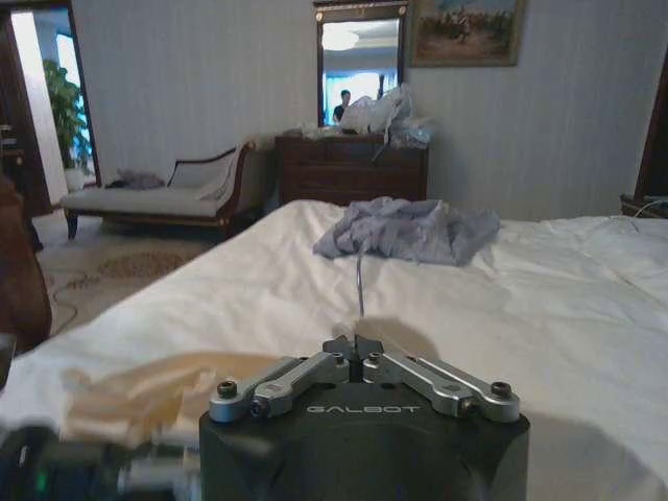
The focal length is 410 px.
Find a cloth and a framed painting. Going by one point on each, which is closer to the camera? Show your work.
Cloth: pixel (421, 232), depth ~ 112.1 cm
Framed painting: pixel (455, 31), depth ~ 311.2 cm
Compare the depths: 112.1 < 311.2
Closer: cloth
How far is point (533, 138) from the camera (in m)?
3.204
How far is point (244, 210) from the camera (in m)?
3.336
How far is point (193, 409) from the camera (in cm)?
47.2
